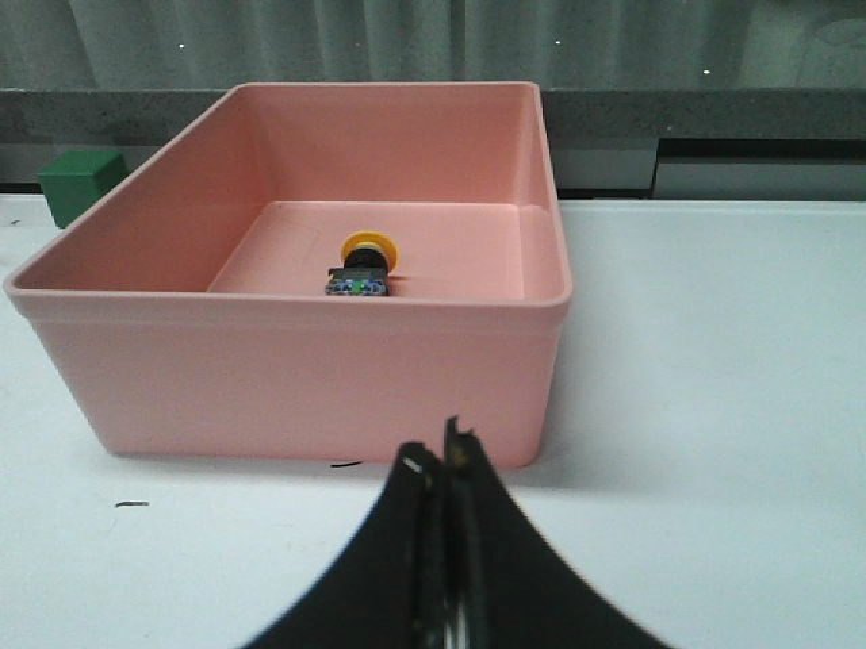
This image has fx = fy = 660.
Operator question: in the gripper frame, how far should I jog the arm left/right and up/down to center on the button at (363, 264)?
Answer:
Left by 48 millimeters / down by 53 millimeters
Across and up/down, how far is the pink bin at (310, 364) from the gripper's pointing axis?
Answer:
Left by 55 millimeters / down by 53 millimeters
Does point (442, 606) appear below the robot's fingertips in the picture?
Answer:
Yes
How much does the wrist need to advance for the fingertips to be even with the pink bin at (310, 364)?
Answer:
164 millimeters
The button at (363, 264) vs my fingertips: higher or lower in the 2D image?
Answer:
Higher
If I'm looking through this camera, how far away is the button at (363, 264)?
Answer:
430 millimeters
